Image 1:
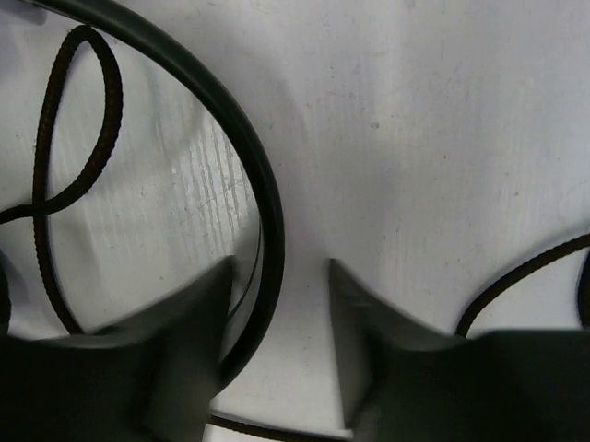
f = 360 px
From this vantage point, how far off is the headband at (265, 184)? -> The z-distance from the camera to the headband at (265, 184) is 11.5 cm.
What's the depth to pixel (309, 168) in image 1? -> The image puts pixel (309, 168) in image 1 at a depth of 13.7 cm.
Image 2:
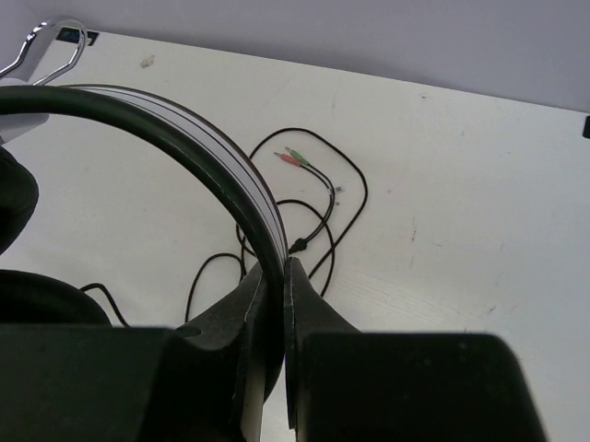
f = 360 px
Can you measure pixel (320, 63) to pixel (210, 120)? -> Taking depth into account, pixel (320, 63) and pixel (210, 120) are 20.8 cm apart.
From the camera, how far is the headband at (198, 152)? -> From where the picture was taken, the headband at (198, 152) is about 10.3 cm away.
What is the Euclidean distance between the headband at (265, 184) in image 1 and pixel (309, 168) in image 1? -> The Euclidean distance from the headband at (265, 184) in image 1 to pixel (309, 168) in image 1 measures 2.8 cm.
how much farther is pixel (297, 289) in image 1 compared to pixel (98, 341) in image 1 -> Pixel (297, 289) in image 1 is farther from the camera than pixel (98, 341) in image 1 by 9.4 cm.
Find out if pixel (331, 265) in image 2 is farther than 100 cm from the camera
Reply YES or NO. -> NO
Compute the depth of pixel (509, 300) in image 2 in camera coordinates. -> The camera sees pixel (509, 300) in image 2 at a depth of 42.8 cm.
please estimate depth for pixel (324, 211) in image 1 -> Pixel (324, 211) in image 1 appears at a camera distance of 14.2 cm.
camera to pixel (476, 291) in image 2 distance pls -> Along the camera's viewing axis, pixel (476, 291) in image 2 is 44.0 cm out.
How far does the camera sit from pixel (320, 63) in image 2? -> The distance from the camera to pixel (320, 63) in image 2 is 59.4 cm.
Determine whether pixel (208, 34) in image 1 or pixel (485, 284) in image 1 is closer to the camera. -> Looking at pixel (208, 34) in image 1 and pixel (485, 284) in image 1, the camera sits closer to pixel (208, 34) in image 1.
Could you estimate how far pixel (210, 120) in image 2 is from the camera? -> Seen from the camera, pixel (210, 120) in image 2 lies at a depth of 60.9 cm.
